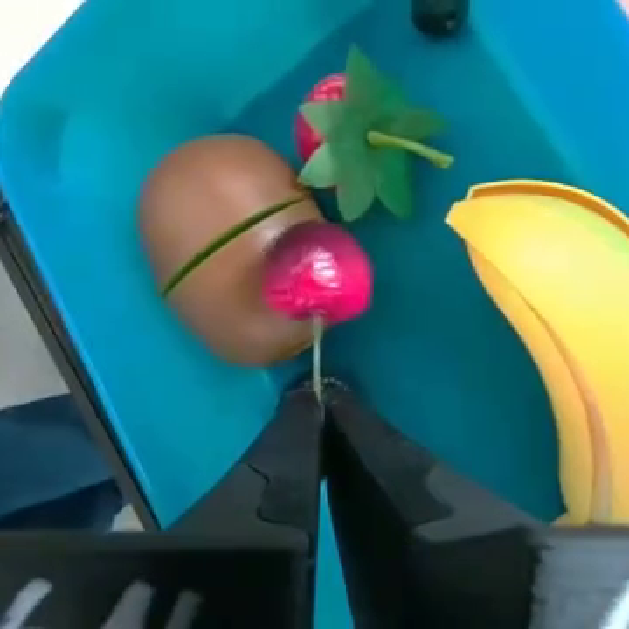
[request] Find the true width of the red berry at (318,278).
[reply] 2.3 cm
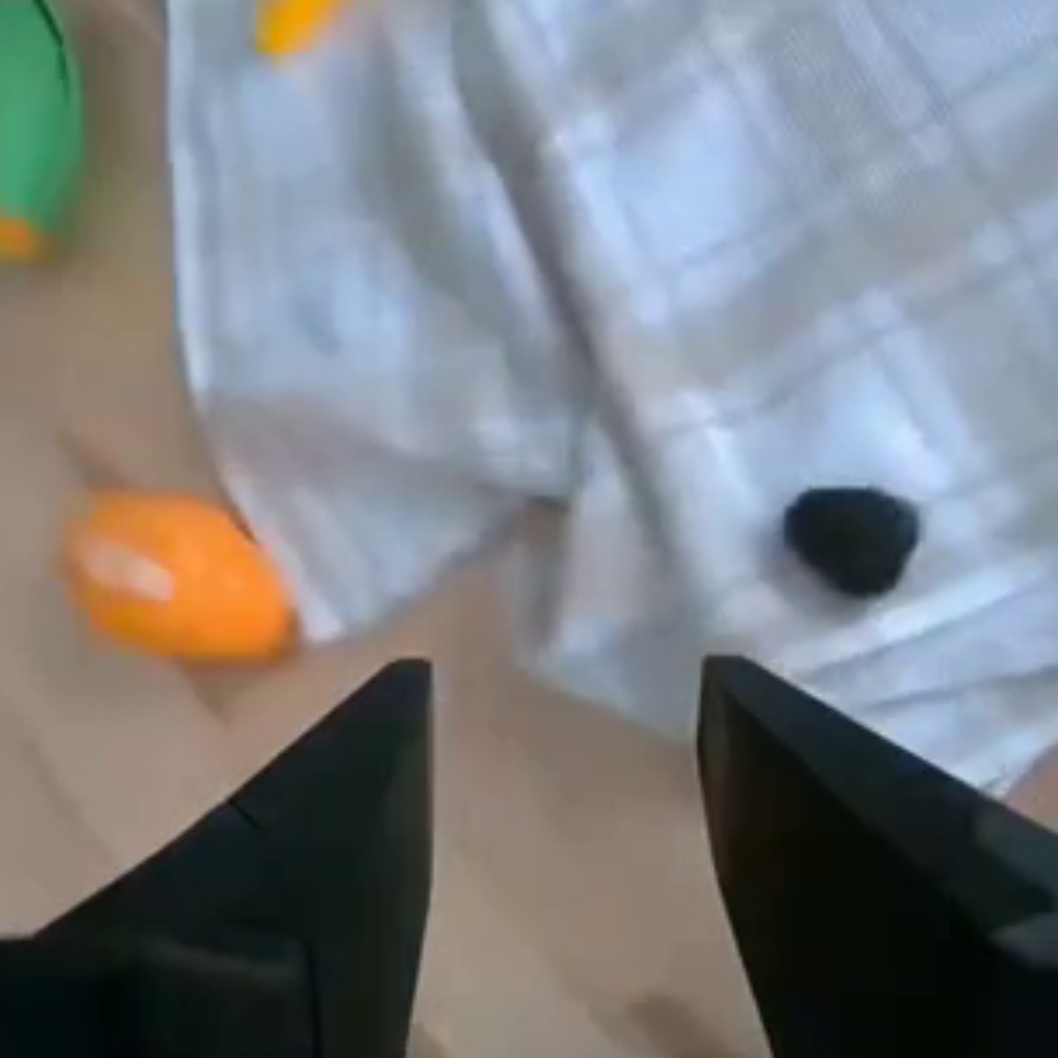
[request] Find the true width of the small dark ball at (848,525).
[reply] 2.5 cm
